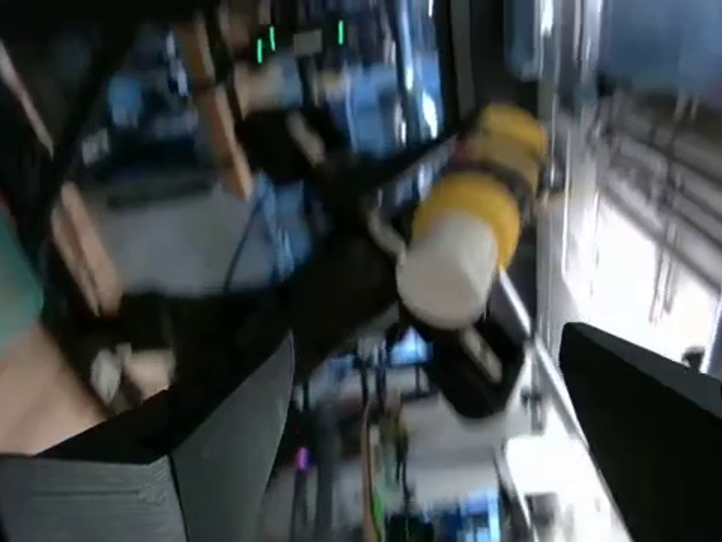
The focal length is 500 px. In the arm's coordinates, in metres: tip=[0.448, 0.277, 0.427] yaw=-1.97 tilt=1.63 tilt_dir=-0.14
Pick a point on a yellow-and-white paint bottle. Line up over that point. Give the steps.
Yellow-and-white paint bottle: pixel (464, 240)
Going straight down, the gripper lands: left of the image
Gap right in the image ≈ -0.020 m (as if seen from straight overhead; perspective puts the point's pixel right of the landing spot)
Gap up in the image ≈ 0.040 m
Image right, in the arm's axes = (cos(yaw), sin(yaw)) = (cos(-1.97), sin(-1.97)) = (-0.389, -0.921)
Image up, in the arm's axes = (-sin(yaw), cos(yaw)) = (0.921, -0.389)
Move = gap right · image right + gap up · image up = -0.020 · (-0.389, -0.921) + 0.040 · (0.921, -0.389) = (0.045, 0.003) m
Target = tip + move = (0.448, 0.277) + (0.045, 0.003) = (0.493, 0.280) m
Distance to move = √(0.045² + 0.003²) = 0.045 m
Lined up already (within 0.02 m)? 0.045 ≥ 0.02, so no
